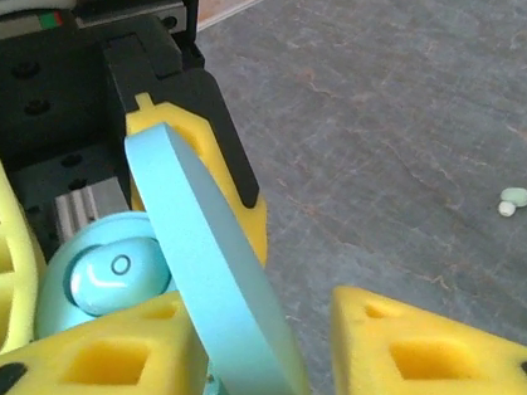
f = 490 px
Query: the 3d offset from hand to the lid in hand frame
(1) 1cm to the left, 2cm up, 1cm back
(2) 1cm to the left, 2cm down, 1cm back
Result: (1) 1cm to the left, 2cm up, 1cm back
